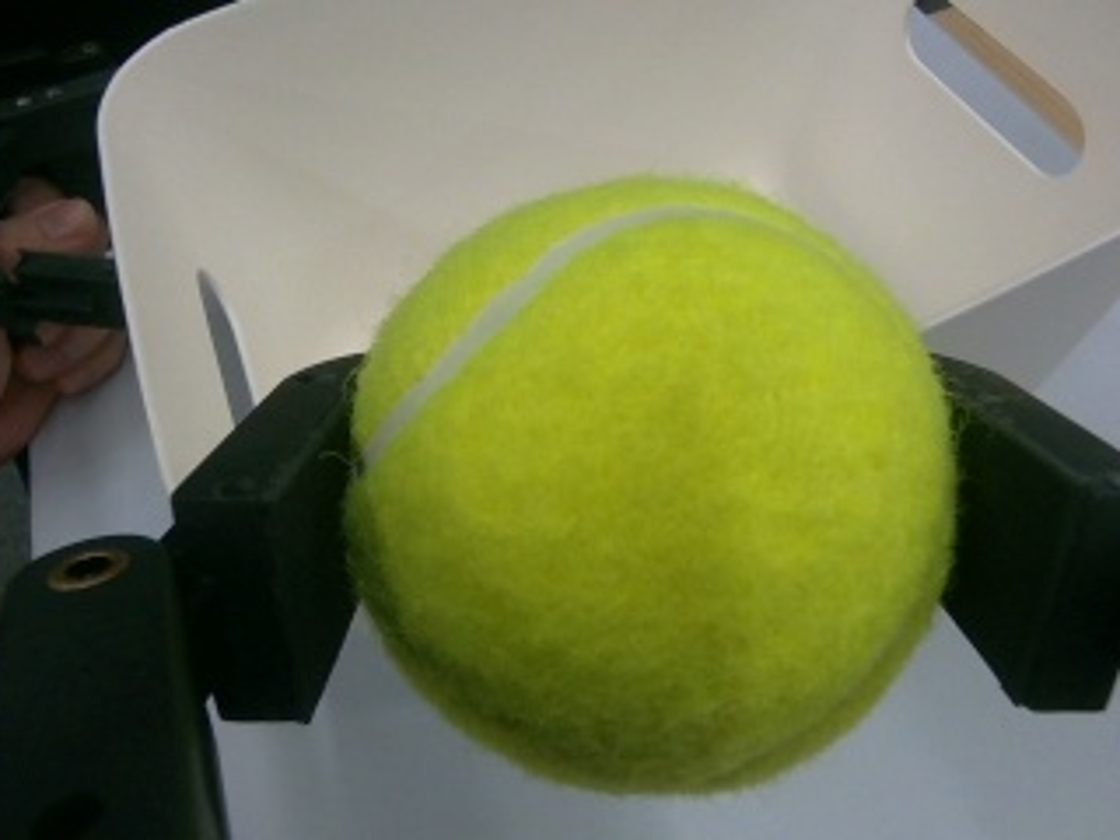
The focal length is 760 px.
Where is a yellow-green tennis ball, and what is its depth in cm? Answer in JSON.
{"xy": [652, 477], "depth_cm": 7.0}
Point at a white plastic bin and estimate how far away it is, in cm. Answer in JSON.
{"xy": [369, 145], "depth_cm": 27.1}
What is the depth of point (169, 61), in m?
0.21
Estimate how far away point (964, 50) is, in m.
0.41
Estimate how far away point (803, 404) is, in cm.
7.2
